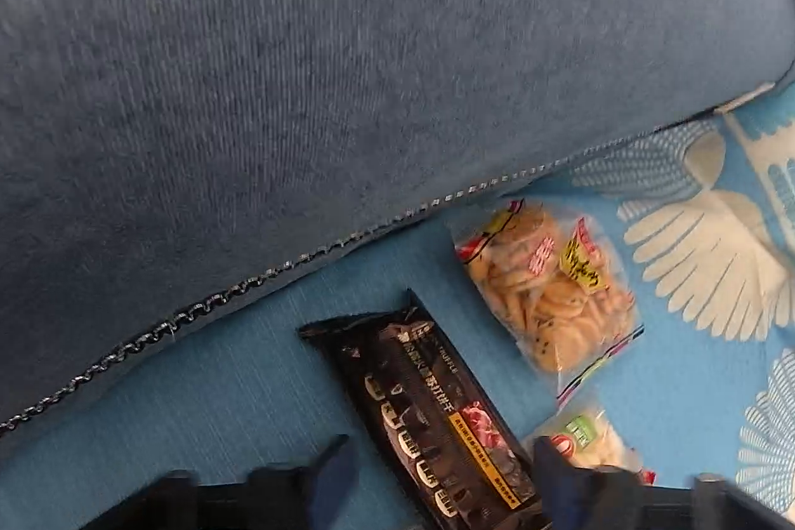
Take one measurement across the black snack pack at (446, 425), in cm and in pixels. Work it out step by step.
Physical span ≈ 4.4 cm
Endpoints: (387, 463), (489, 399)
Apparent span = √((489 - 387)² + (463 - 399)²) = 120 px
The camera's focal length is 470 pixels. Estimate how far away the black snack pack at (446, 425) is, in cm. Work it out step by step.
Depth = focal length · physical span / apparent span = 470 · 4.4 / 120 = 17.2 cm
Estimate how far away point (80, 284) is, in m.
0.06
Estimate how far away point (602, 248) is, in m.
0.21
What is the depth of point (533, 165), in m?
0.18
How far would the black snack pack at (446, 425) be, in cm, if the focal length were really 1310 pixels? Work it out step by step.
Depth = focal length · physical span / apparent span = 1310 · 4.4 / 120 = 48.0 cm
